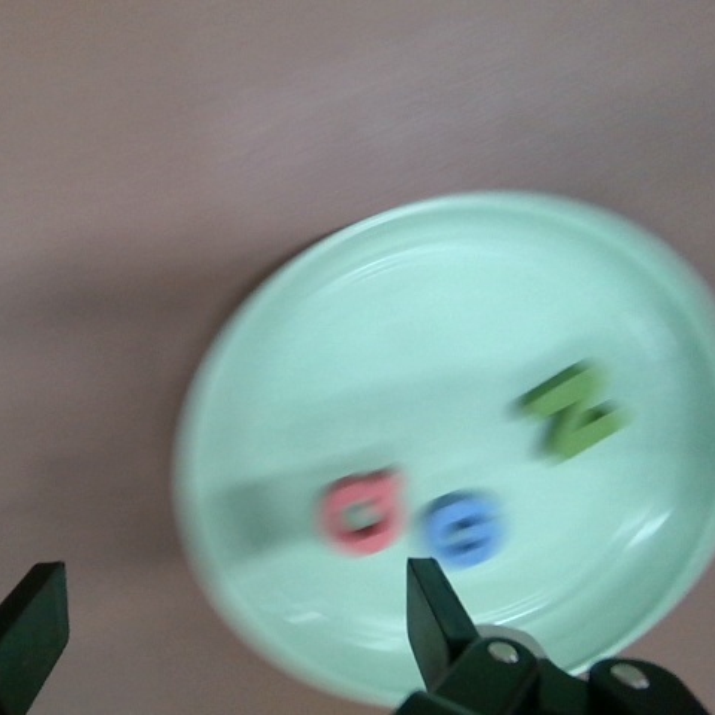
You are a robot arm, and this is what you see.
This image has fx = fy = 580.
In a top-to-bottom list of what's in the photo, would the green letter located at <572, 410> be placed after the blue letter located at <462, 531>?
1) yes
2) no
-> 2
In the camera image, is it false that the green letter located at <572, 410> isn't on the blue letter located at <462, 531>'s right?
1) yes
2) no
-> 1
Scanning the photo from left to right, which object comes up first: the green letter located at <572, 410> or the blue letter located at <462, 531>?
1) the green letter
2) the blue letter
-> 2
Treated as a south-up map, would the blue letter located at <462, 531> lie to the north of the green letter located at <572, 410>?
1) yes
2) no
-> 1
